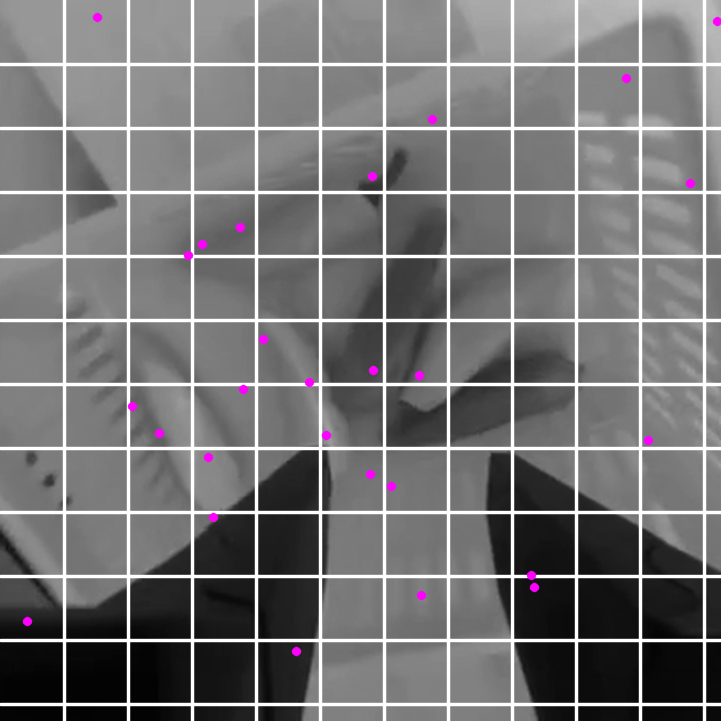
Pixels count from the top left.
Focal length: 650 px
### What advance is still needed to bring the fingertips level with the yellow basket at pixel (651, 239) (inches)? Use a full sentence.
The forward distance from the fingertips along the approach axis to the yellow basket at pixel (651, 239) is 0.9 inches.

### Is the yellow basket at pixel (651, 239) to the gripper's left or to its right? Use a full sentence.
To grasp the yellow basket at pixel (651, 239), the jaws have to slide right.

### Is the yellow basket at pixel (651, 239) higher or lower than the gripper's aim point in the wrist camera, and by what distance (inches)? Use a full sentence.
In the end effector frame, the vertical misalignment between the approach axis and the yellow basket at pixel (651, 239) is 1.4 inches up.

